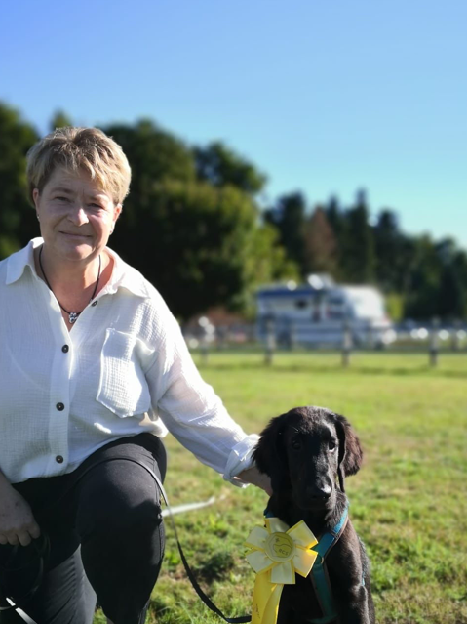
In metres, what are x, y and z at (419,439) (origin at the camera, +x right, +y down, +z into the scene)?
(1.88, 1.29, 7.44)

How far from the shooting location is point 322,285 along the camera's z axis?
140 ft

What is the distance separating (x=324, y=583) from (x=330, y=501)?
284mm

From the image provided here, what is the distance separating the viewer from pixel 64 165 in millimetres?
2768

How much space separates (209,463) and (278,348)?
28.1 meters

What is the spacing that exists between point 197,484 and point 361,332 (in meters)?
31.3

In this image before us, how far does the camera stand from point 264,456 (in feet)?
8.64

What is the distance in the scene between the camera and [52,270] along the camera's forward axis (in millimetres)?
2882

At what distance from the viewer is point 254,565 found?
2.43 metres

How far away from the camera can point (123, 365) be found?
2.77 metres

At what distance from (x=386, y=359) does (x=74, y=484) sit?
2242cm

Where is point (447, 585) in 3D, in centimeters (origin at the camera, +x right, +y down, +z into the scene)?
(102, 130, 346)

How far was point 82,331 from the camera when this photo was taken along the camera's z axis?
9.04ft

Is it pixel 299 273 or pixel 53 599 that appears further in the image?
pixel 299 273

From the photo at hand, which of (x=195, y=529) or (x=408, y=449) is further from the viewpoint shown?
(x=408, y=449)

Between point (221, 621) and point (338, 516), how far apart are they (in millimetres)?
973

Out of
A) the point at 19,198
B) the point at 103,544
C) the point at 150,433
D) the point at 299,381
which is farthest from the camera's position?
the point at 19,198

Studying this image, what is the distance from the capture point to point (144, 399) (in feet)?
9.39

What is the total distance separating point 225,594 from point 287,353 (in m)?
25.5

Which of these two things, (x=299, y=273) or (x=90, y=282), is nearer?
(x=90, y=282)

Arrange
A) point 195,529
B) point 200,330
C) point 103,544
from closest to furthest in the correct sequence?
point 103,544 < point 195,529 < point 200,330

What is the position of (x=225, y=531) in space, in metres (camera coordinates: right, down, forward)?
(-0.05, 1.28, 4.26)

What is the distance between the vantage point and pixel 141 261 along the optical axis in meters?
40.2
